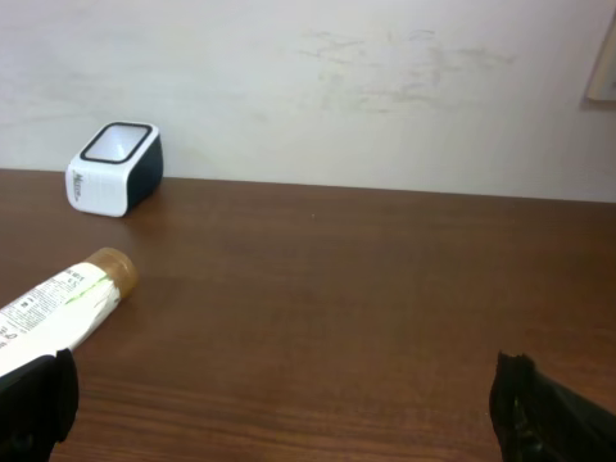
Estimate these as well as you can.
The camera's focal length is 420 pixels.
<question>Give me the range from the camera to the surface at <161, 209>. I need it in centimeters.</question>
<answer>Close to 53.5 centimeters.</answer>
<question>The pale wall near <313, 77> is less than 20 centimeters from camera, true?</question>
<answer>nope</answer>
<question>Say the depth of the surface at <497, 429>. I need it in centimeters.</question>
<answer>9.5 centimeters, roughly.</answer>
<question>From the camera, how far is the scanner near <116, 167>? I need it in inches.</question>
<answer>I'd estimate 19.3 inches.</answer>
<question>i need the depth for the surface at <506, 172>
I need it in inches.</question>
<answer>It's about 24.1 inches away.</answer>
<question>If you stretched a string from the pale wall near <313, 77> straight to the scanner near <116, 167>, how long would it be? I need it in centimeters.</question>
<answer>roughly 28.0 centimeters</answer>
